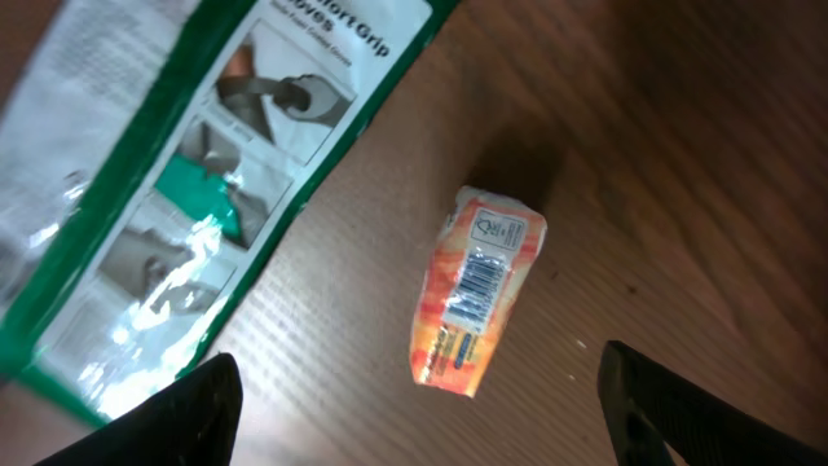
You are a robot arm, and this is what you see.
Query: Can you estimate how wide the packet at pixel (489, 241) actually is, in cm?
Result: 3.4 cm.
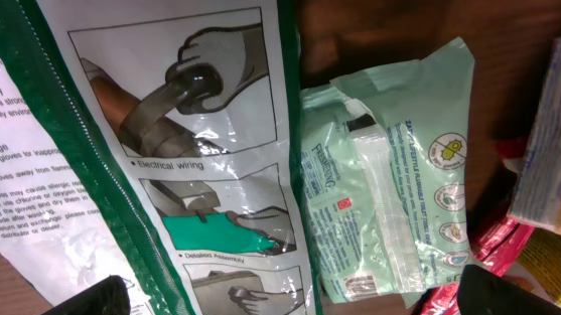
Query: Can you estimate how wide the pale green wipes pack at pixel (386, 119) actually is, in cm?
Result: 5.6 cm.
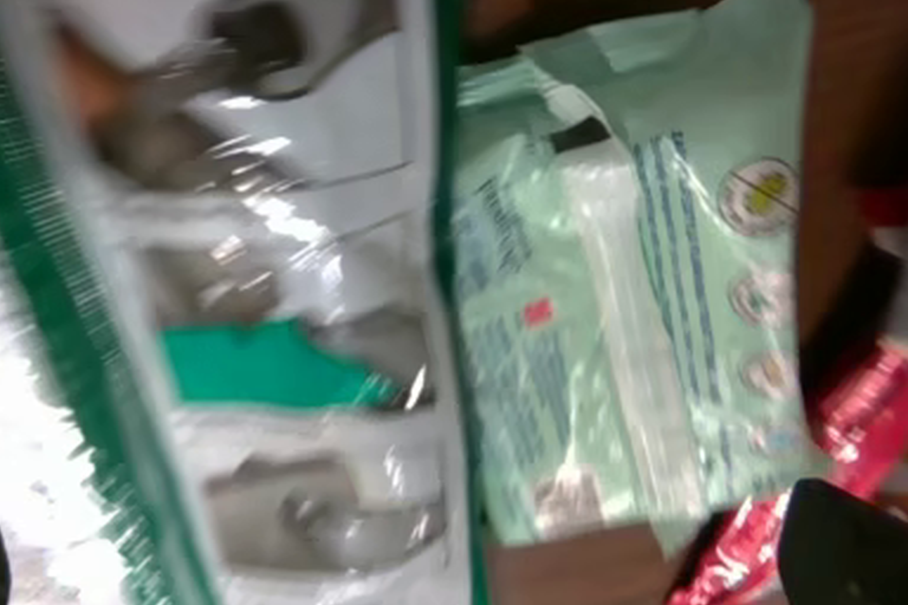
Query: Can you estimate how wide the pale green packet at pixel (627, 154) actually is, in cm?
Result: 5.6 cm.
